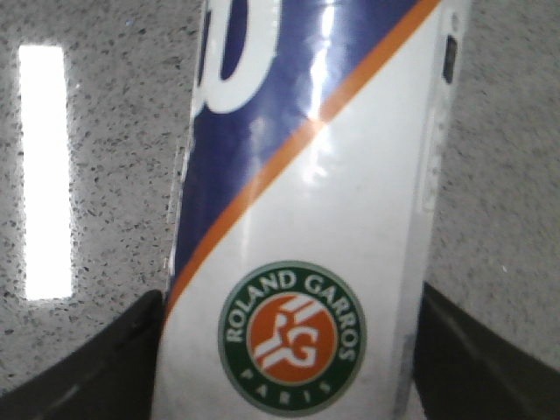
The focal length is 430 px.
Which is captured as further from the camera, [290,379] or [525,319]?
[525,319]

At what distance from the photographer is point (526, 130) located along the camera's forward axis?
0.988 feet

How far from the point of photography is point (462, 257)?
27.8cm

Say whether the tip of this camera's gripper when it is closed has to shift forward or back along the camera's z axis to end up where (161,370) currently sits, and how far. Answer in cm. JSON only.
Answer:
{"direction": "back", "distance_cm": 3.0}

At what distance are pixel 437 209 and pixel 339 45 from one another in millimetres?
223

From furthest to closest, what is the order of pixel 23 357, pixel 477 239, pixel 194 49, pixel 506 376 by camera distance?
pixel 477 239 > pixel 194 49 > pixel 23 357 > pixel 506 376

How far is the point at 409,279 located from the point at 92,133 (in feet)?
0.622

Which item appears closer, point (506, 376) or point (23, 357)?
point (506, 376)

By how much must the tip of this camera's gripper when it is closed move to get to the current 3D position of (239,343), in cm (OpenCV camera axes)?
(-1.0, -0.6, -3.9)

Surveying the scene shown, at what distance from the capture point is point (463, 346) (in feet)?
0.261

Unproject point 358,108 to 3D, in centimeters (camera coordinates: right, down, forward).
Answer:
(1.4, -1.6, 7.6)

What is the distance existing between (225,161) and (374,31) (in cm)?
3.5

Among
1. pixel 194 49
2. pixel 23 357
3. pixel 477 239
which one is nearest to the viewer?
pixel 23 357

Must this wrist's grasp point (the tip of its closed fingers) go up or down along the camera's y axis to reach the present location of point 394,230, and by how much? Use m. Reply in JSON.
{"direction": "up", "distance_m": 0.026}

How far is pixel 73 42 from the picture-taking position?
223 mm

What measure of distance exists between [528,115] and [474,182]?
68 mm

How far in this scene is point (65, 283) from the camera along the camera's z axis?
0.694 feet

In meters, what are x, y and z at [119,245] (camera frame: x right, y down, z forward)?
(-0.080, 0.023, 0.220)

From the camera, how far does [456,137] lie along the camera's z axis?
0.284m

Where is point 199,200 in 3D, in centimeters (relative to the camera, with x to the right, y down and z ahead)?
(-1.5, 0.0, 8.1)

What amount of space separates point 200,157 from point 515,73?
11.68 inches

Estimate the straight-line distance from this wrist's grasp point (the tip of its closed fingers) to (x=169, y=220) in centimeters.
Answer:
12.8

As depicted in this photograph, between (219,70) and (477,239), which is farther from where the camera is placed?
(477,239)

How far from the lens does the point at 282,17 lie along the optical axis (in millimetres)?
76

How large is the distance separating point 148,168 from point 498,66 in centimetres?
24.4

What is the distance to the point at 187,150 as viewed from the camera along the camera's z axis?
87 millimetres

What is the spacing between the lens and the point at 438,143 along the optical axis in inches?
3.28
